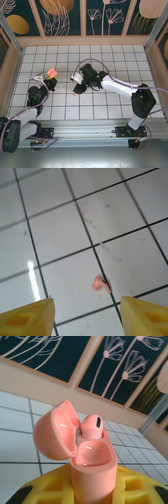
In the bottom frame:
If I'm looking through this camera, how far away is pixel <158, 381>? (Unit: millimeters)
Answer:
733
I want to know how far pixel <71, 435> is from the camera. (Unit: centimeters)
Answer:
7.7
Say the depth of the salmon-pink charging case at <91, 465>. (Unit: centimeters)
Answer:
6.4
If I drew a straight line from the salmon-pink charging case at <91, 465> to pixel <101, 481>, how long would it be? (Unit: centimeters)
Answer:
0.9
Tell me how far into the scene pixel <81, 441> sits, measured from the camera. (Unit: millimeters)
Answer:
78
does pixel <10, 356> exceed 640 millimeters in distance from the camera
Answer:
no
